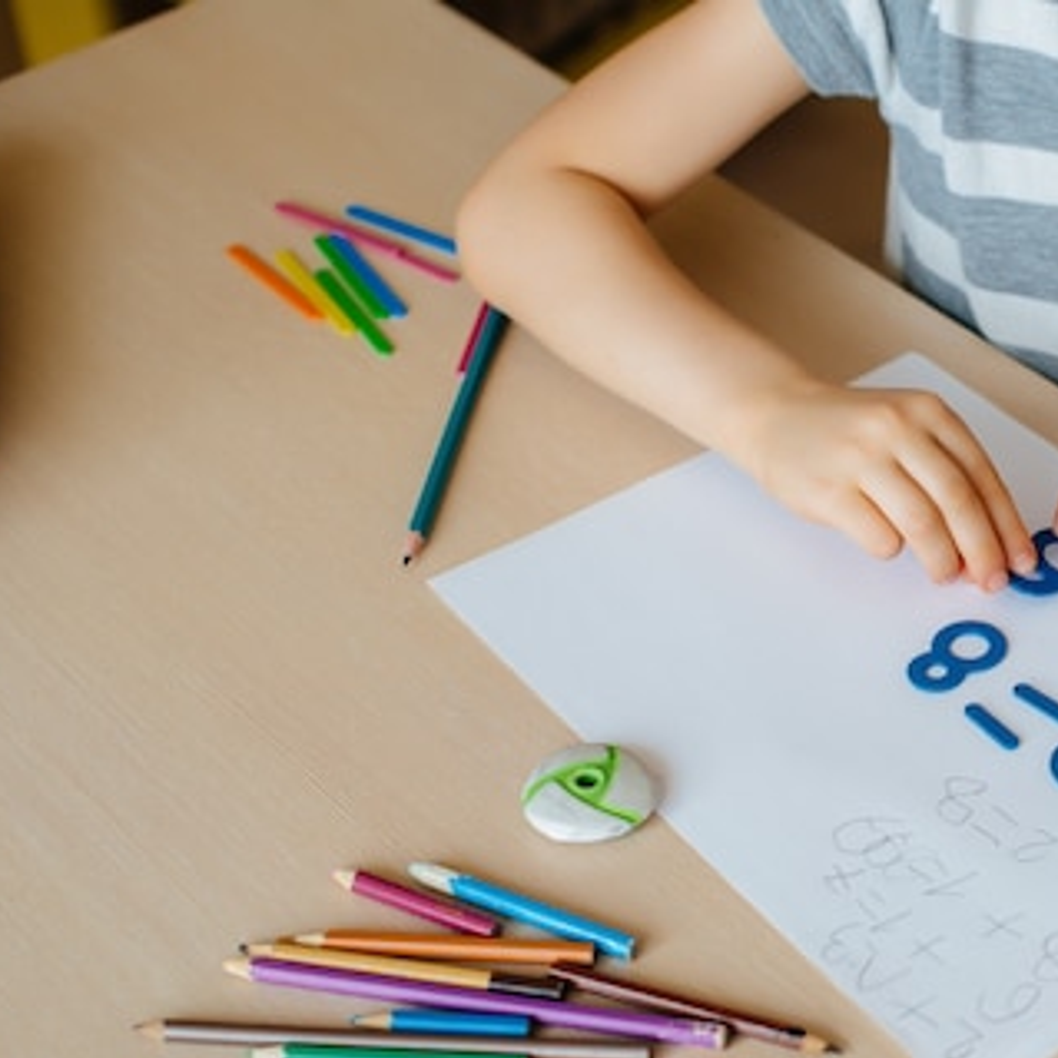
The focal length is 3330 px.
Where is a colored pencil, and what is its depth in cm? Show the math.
Pixel: (406, 1043)
Opposite edges: (140, 1029), (651, 1056)
Apparent span = √((651 - 140)² + (1056 - 1029)²) = 512 px
True span ≈ 17.0 cm
Depth = focal length × true span / apparent span = 3330 × 17.0 / 512 = 110.6 cm
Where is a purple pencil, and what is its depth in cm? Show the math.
Pixel: (479, 999)
Opposite edges: (227, 966), (724, 1039)
Apparent span = √((724 - 227)² + (1039 - 966)²) = 502 px
True span ≈ 16.9 cm
Depth = focal length × true span / apparent span = 3330 × 16.9 / 502 = 112.1 cm
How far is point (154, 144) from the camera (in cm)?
154.3
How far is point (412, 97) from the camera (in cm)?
158.1
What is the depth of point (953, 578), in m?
1.295
